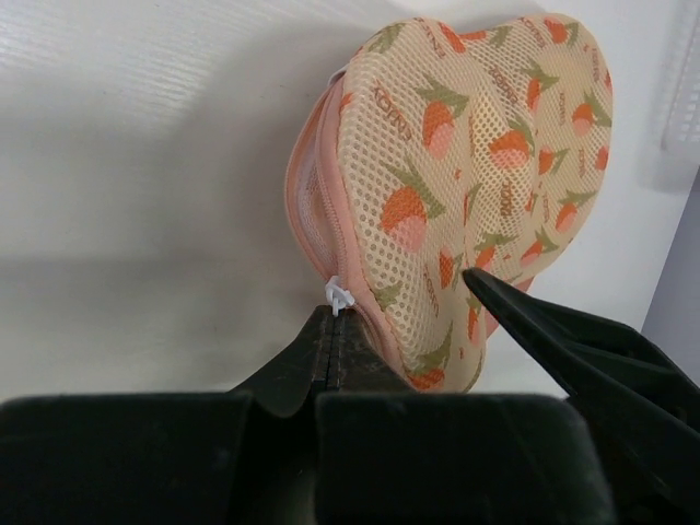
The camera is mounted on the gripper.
(1) How distant is the spot at pixel [212, 306] from the spot at pixel [350, 319]?
[A] 19.1 cm
[B] 6.6 cm
[C] 11.2 cm
[D] 3.9 cm
Solution: [C]
(2) For this image, is the spot at pixel [578, 340] less than 40 cm away from the camera?
[A] Yes
[B] No
Solution: [A]
(3) Please give distance of the spot at pixel [578, 340] from the spot at pixel [196, 314].
[A] 17.2 cm
[B] 161.3 cm
[C] 76.5 cm
[D] 36.3 cm
Solution: [A]
(4) Say which is more distant from the camera: the spot at pixel [255, 296] or the spot at pixel [674, 375].
[A] the spot at pixel [674, 375]
[B] the spot at pixel [255, 296]
Solution: [B]
(5) What distance separates the spot at pixel [288, 385] from the camera?
[A] 34.5 cm
[B] 8.1 cm
[C] 16.7 cm
Solution: [B]
